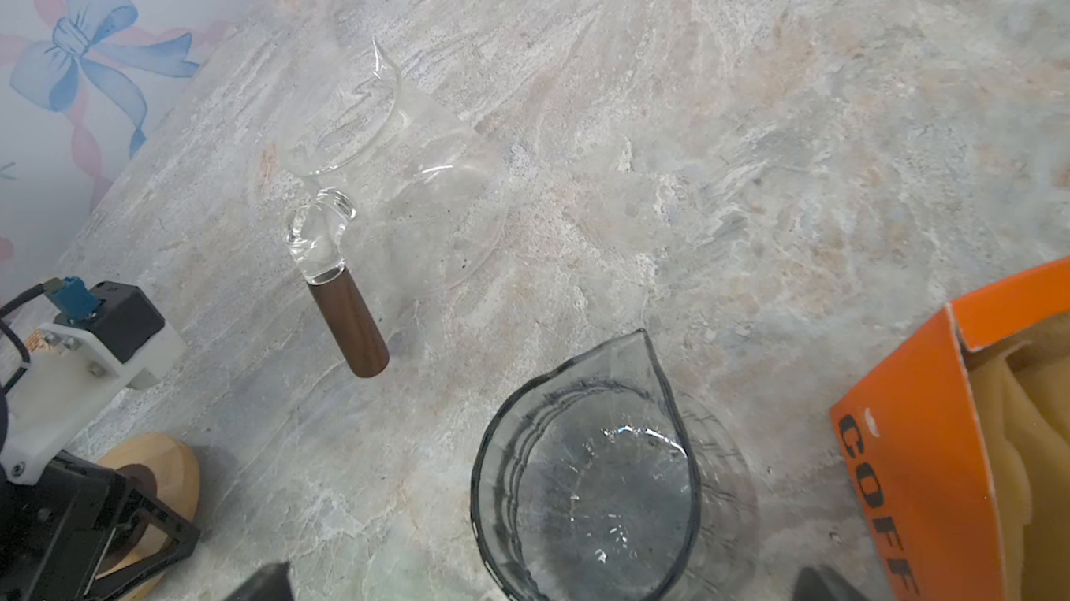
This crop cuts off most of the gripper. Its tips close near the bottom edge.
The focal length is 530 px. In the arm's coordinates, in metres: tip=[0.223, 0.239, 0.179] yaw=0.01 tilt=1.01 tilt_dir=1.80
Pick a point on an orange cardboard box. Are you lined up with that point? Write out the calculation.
Orange cardboard box: pixel (903, 421)
Going straight down, the gripper lands at: (622, 595)
Offset right in the image ~ 0.088 m
Offset up in the image ~ 0.044 m
Image right, in the arm's axes = (cos(yaw), sin(yaw)) = (cos(0.01), sin(0.01)) = (1.000, 0.010)
Image up, in the arm's axes = (-sin(yaw), cos(yaw)) = (-0.010, 1.000)
Move = offset right * image right + offset up * image up = 0.088 * (1.000, 0.010) + 0.044 * (-0.010, 1.000) = (0.088, 0.045) m
New position = tip + move = (0.223, 0.239) + (0.088, 0.045) = (0.311, 0.284) m
Distance to move = sqrt(0.088**2 + 0.045**2) = 0.099 m
Lined up (within 0.02 m)? 0.099 >= 0.02, so no
